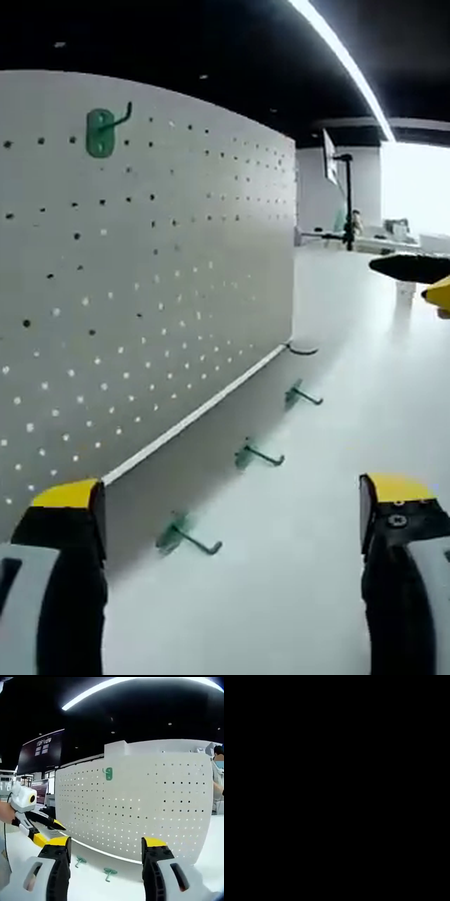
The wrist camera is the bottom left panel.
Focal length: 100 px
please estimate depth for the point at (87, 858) It's roughly 295 millimeters from the lens.
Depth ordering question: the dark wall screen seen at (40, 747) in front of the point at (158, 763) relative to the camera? nope
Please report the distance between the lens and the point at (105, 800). The point at (105, 800) sits about 344 millimeters away.
